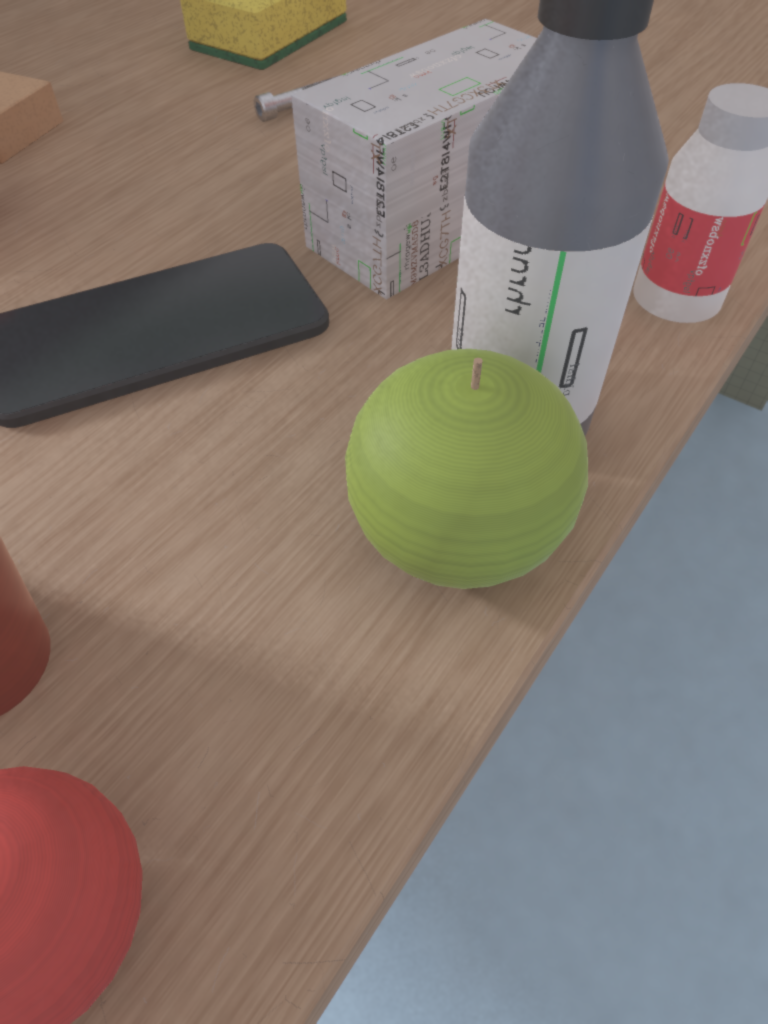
(1) Depth of the box seen at (398,153) from the viewer, in inches?
Solution: 12 in
(2) hey which is further back, pixel (636,717) or the bottle seen at (562,198)
Solution: pixel (636,717)
(3) Estimate depth: pixel (574,39). Measure in inches.
Solution: 8 in
(4) Ranking pixel (280,302) and pixel (418,737) by distance from the camera, which comes out farther?
Solution: pixel (280,302)
(5) Find the distance between pixel (497,12) and the camera. Measure in inches.
Solution: 24 in
